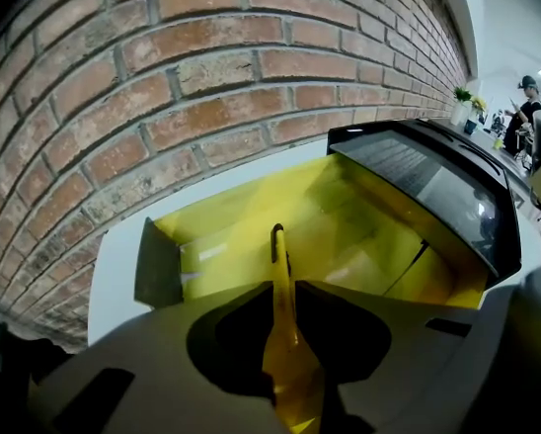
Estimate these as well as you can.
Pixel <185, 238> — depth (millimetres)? 154 millimetres
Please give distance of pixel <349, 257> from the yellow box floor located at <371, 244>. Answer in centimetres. 2.8 centimetres
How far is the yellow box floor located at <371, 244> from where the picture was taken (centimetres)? 12.6 centimetres
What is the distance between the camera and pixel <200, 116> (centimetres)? 18.5 centimetres
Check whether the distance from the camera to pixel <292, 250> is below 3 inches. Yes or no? no
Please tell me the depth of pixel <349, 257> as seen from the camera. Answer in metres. 0.125 metres
